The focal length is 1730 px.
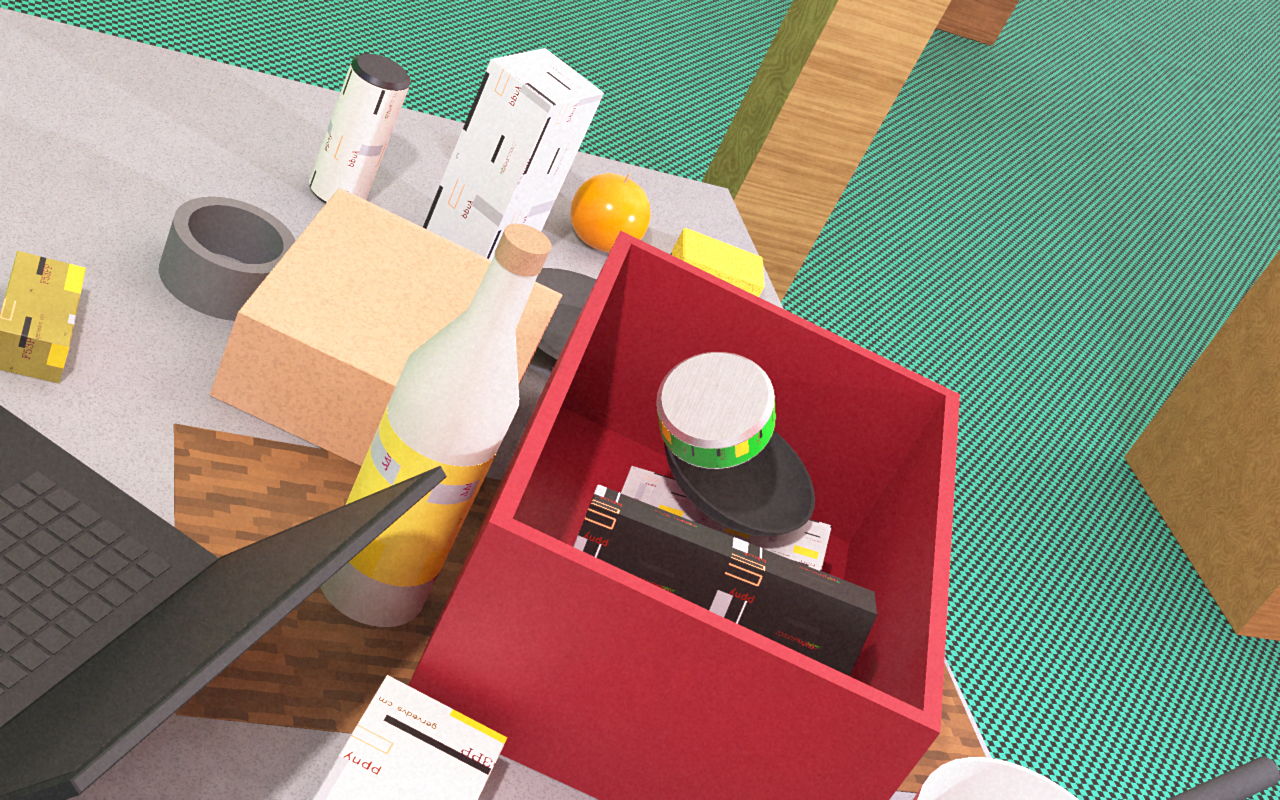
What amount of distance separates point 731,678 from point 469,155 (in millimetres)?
618

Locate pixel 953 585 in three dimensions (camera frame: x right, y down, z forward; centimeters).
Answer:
(47.2, 27.9, 260.4)

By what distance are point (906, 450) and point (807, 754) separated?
391mm

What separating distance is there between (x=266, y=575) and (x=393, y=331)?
34.3cm

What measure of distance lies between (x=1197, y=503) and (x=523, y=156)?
1859 millimetres

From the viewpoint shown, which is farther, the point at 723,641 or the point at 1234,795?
the point at 1234,795

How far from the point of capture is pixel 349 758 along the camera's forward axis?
3.340 ft

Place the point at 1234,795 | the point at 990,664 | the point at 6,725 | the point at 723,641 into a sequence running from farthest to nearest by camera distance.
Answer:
the point at 990,664 > the point at 1234,795 > the point at 723,641 > the point at 6,725

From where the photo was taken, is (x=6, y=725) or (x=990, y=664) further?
(x=990, y=664)

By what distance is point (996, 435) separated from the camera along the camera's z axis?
301.0cm

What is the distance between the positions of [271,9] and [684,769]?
7.708 feet

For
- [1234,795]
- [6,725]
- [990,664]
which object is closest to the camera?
[6,725]

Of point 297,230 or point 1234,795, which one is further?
point 297,230

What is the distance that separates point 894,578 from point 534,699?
1.019ft

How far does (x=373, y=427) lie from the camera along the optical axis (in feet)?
4.137

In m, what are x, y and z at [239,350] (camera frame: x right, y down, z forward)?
(-0.289, -0.036, 1.248)

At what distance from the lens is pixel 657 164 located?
3284 mm

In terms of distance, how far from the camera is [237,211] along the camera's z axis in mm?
1393

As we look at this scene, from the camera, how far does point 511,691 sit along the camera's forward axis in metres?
1.089

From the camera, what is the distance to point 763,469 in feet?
4.489

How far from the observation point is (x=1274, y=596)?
109.13 inches

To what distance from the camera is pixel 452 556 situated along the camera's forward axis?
1.247m

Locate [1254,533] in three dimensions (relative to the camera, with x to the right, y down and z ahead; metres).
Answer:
(1.002, 0.218, 2.820)
